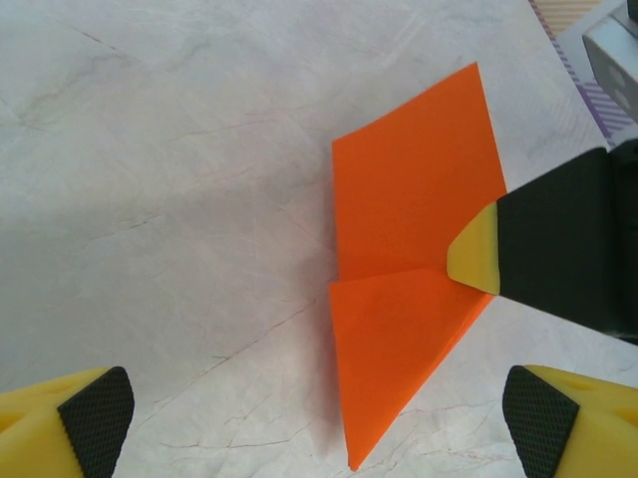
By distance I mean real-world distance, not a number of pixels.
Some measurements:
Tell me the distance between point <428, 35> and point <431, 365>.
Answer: Approximately 35.0 centimetres
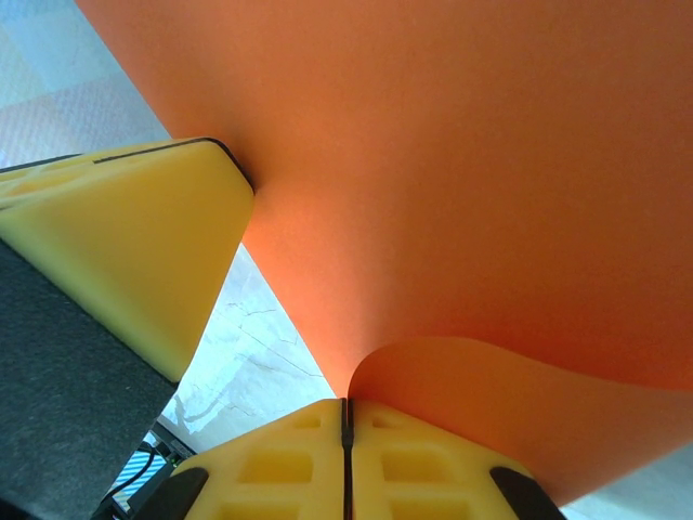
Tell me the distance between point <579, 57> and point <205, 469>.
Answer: Approximately 7.1 centimetres
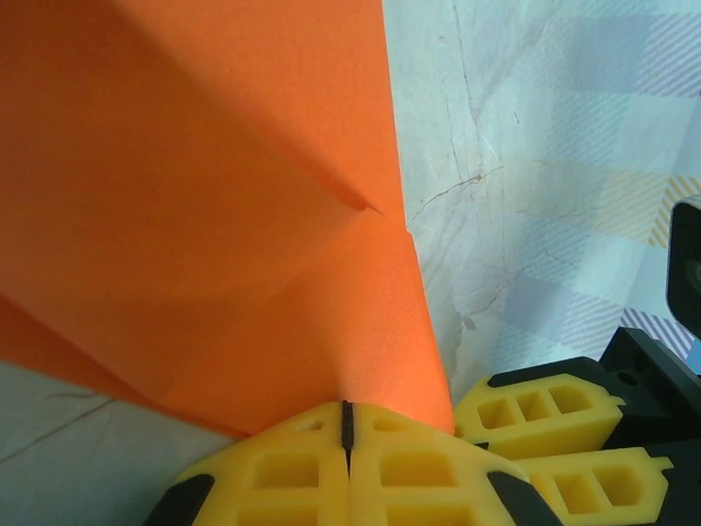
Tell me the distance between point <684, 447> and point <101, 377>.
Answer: Approximately 14.0 centimetres
